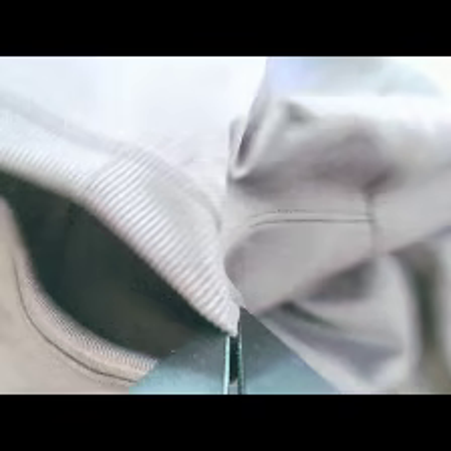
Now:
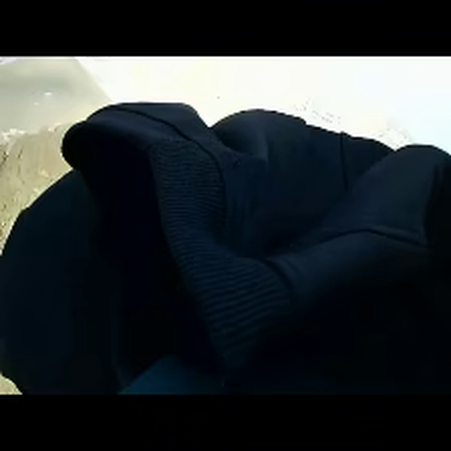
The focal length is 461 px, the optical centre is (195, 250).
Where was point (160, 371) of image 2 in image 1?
on the gripper
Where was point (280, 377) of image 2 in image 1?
on the gripper
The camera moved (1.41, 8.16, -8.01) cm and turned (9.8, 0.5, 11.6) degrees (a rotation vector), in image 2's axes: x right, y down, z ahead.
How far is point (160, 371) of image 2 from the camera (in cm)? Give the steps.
Match in image 1: it moves with the camera, so can't triangulate
Estimated depth ≈ 11.3 cm
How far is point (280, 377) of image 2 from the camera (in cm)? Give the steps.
Match in image 1: it moves with the camera, so can't triangulate
Estimated depth ≈ 11.1 cm
